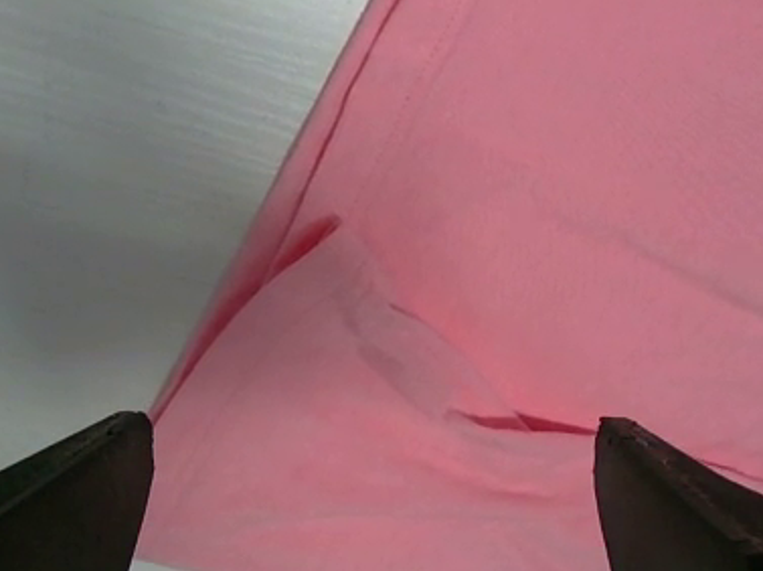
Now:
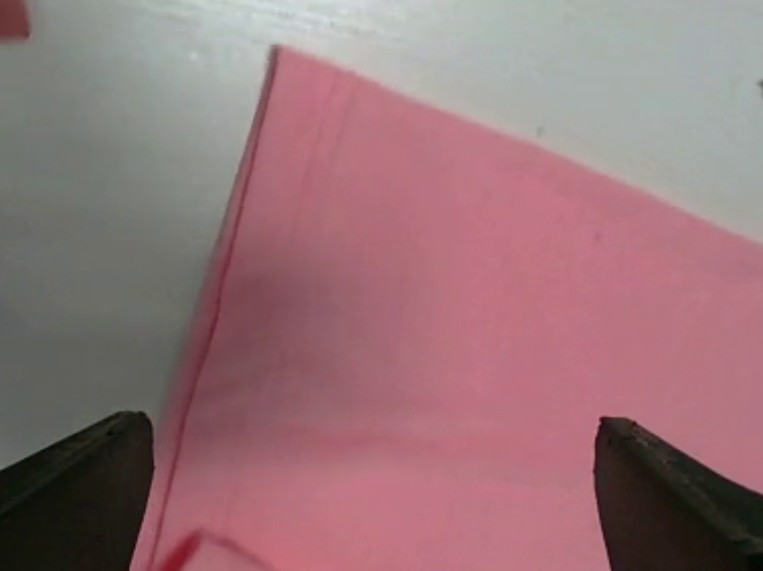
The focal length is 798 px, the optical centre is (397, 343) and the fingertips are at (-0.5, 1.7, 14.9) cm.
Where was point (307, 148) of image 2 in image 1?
out of view
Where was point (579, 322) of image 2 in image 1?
[755, 94]
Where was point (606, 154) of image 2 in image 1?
out of view
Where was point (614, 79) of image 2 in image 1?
out of view
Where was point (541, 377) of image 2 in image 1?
[702, 147]
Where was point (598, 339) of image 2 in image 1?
out of view
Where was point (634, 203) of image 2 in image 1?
out of view
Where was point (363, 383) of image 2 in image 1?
[529, 99]
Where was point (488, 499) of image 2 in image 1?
[618, 272]
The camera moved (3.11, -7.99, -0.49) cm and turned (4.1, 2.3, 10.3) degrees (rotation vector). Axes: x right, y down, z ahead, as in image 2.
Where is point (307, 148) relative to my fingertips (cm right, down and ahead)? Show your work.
Match in image 1: out of view, so can't triangulate
Depth ≈ 22.9 cm
Right of the camera = (x - centre x) * depth / focal length = (307 - 397) * 22.9 / 798 = -2.6 cm
Down from the camera = (y - centre y) * depth / focal length = (148 - 343) * 22.9 / 798 = -5.6 cm
From the fingertips = (right, down, depth) - fingertips = (-2.6, -5.6, 22.9) - (-0.5, 1.7, 14.9) = (-2.1, -7.3, 8.0) cm
Between the fingers? no
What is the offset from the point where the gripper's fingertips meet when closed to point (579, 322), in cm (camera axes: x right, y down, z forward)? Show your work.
Match in image 1: (755, 94)
Lens distortion: small
With the camera's turn undone = (755, 94) rotated by (-4.1, -2.3, -10.3) degrees = (667, 104)
Parallax in y = 104 - 322 = -218 px
Pixels from centre = 104 - 343 = -239 px
Depth = (focal length * move down - pixels from centre * move ahead) / parallax = (798 * (-7.99) - (-239) * (-0.49)) / (-218) = (-6376.02 - 117.11) / (-218) = -6493.13 / (-218) = 29.8 cm
Right of the camera = (x - centre x) * depth / focal length = (579 - 397) * 29.8 / 798 = 6.8 cm
Down from the camera = (y - centre y) * depth / focal length = (322 - 343) * 29.8 / 798 = -0.8 cm
From the fingertips = (right, down, depth) - fingertips = (6.8, -0.8, 29.8) - (-0.5, 1.7, 14.9) = (7.3, -2.5, 14.9) cm
Between the fingers? no
